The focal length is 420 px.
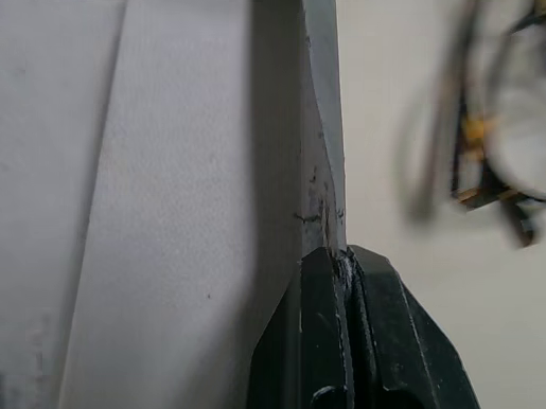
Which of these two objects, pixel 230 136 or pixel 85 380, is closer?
pixel 85 380

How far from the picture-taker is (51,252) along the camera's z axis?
4.06 inches

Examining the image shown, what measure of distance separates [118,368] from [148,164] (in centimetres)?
5.1

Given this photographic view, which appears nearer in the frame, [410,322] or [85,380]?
[410,322]

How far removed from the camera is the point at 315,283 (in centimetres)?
7.3

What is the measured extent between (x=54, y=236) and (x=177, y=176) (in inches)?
1.33

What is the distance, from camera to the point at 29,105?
123mm

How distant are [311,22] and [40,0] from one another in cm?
9.2

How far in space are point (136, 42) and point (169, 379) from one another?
95mm

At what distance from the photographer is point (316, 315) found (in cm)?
6.6

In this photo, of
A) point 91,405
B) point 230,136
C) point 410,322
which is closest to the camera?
point 410,322

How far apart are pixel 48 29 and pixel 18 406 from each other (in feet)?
0.36

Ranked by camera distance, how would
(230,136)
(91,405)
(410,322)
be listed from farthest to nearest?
1. (230,136)
2. (91,405)
3. (410,322)

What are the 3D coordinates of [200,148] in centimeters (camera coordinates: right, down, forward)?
(-1.9, -1.5, 11.3)

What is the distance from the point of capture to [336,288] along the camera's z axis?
2.84 inches

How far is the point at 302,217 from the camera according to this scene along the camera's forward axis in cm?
10.6

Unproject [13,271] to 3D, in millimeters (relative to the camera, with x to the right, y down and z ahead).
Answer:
(-62, 16, 101)

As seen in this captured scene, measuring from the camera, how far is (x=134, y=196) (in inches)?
4.24

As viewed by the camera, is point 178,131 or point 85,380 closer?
point 85,380

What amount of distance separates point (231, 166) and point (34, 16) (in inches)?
3.39

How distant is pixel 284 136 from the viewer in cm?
11.2

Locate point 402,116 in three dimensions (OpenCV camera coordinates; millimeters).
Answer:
(45, -31, 143)

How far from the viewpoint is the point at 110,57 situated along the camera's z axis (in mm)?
127
